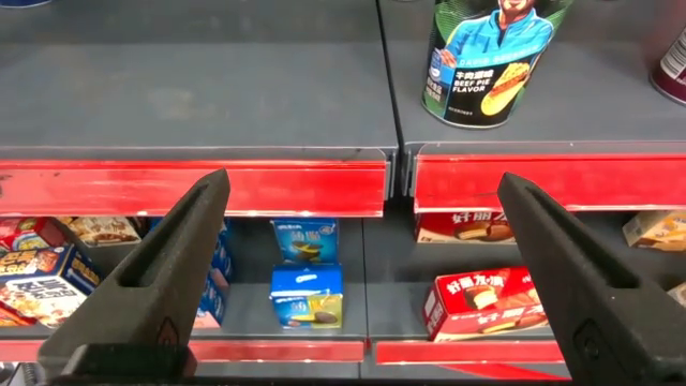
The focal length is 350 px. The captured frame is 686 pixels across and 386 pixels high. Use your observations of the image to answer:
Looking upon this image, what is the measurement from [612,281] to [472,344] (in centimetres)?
53.4

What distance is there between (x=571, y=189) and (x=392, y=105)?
13.9 centimetres

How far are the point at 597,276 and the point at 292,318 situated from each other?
0.501 metres

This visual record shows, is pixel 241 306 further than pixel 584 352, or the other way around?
pixel 241 306

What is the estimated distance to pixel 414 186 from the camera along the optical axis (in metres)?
0.244

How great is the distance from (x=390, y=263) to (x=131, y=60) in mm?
484

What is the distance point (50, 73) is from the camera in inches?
11.52

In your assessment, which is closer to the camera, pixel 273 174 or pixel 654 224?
pixel 273 174

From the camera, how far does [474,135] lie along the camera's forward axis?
0.242 metres

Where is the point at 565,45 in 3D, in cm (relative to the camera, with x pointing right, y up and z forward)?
(19.9, 13.1, 30.8)

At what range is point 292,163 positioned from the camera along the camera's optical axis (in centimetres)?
23.6

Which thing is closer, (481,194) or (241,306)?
(481,194)

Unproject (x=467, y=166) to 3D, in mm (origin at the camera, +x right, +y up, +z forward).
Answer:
(85, 18, 236)

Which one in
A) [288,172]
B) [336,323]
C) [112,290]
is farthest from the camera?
[336,323]

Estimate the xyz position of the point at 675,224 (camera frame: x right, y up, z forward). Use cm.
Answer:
(54.9, -5.2, 57.0)

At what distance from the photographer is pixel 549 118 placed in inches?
9.86

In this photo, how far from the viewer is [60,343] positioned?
63 millimetres

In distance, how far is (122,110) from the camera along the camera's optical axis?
263mm

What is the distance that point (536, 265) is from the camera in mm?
100

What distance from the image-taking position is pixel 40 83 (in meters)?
0.284

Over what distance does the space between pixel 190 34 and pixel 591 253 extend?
0.358 meters

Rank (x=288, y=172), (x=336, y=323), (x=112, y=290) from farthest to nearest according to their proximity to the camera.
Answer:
1. (x=336, y=323)
2. (x=288, y=172)
3. (x=112, y=290)

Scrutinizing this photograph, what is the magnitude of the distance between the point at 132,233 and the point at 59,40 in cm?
42.3
